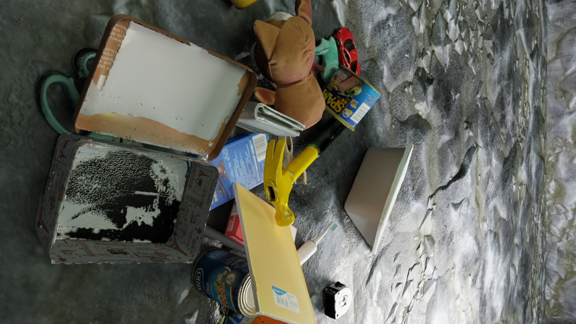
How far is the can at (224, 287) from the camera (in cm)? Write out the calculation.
Endpoints: (192, 281), (258, 314)
Physical size ≈ 11.1 cm
Size in the image = √((258 − 192)² + (314 − 281)²) = 74 px
Focal length ≈ 410 px
Distance = focal length × physical size ÷ size in the image = 410 × 11.1 ÷ 74 = 61.5 cm
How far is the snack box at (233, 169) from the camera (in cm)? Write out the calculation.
Endpoints: (266, 134), (210, 209)
Physical size ≈ 14.5 cm
Size in the image = √((266 − 210)² + (209 − 134)²) = 94 px
Distance = focal length × physical size ÷ size in the image = 410 × 14.5 ÷ 94 = 63.2 cm
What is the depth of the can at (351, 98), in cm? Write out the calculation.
Endpoints: (328, 81), (367, 112)
Physical size ≈ 9.1 cm
Size in the image = √((367 − 328)² + (112 − 81)²) = 50 px
Distance = focal length × physical size ÷ size in the image = 410 × 9.1 ÷ 50 = 74.6 cm
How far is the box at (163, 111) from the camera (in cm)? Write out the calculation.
Endpoints: (123, 14), (123, 262)
Physical size ≈ 28.7 cm
Size in the image = 262 − 14 = 248 px
Distance = focal length × physical size ÷ size in the image = 410 × 28.7 ÷ 248 = 47.4 cm
